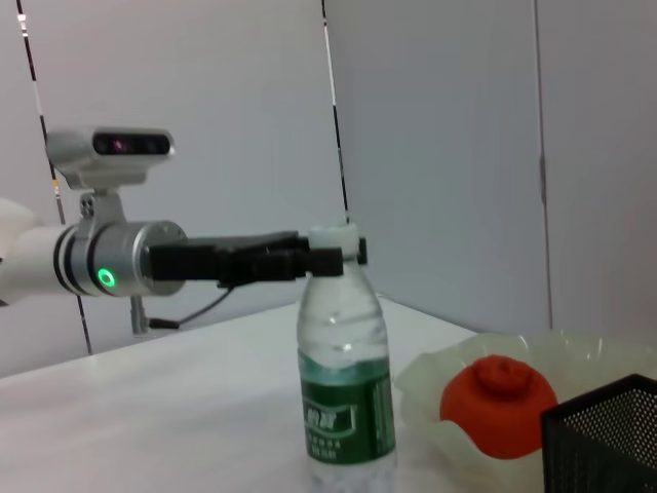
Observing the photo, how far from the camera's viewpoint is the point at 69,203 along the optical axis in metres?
0.819

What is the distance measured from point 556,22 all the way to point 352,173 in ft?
1.412

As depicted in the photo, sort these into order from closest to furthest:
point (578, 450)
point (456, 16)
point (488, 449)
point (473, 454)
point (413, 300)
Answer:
point (578, 450) → point (473, 454) → point (488, 449) → point (456, 16) → point (413, 300)

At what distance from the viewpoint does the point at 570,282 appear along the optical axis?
60.9 centimetres

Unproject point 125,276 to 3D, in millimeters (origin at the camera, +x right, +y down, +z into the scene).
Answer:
(-149, 20, 444)

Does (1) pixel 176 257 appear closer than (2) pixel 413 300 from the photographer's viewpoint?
Yes

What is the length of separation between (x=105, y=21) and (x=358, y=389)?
0.632 meters

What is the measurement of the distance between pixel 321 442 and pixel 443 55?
1.540ft

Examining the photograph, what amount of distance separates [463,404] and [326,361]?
0.411 ft

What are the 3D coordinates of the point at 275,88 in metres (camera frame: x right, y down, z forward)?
(-0.088, -0.233, 0.912)

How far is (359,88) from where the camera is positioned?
883mm

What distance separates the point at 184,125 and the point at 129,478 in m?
0.503

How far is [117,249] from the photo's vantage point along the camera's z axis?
0.446m

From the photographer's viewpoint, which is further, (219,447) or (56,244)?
(219,447)

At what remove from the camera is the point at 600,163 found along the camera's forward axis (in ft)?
1.809

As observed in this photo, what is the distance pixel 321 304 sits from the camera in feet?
1.358

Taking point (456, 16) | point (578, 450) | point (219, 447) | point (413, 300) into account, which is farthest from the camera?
point (413, 300)

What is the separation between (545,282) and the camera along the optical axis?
63.8 cm

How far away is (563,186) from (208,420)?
15.95 inches

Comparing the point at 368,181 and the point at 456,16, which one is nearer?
the point at 456,16

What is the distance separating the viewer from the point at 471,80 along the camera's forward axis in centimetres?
67.6

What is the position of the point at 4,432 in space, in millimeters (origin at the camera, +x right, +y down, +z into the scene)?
(-330, 184, 626)

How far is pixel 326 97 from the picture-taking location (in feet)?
3.113
